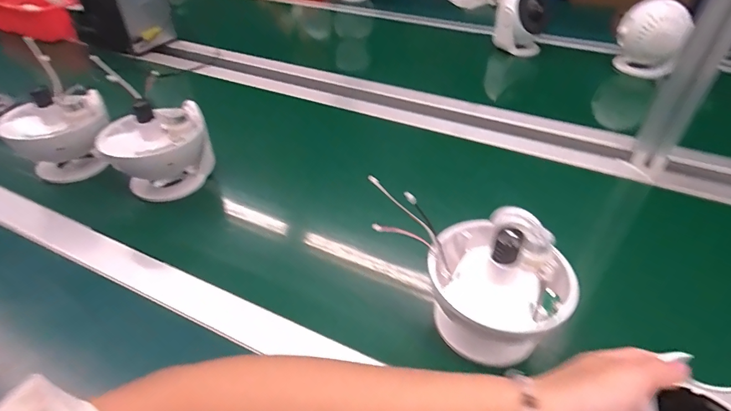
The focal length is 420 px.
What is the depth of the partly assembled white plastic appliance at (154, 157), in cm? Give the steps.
Edges: (95, 147), (212, 147)
Actual size ≈ 14.9 cm
Apparent size = 212 − 95 = 117 px
Depth = focal length × actual size ÷ apparent size = 420 × 14.9 ÷ 117 = 53.5 cm
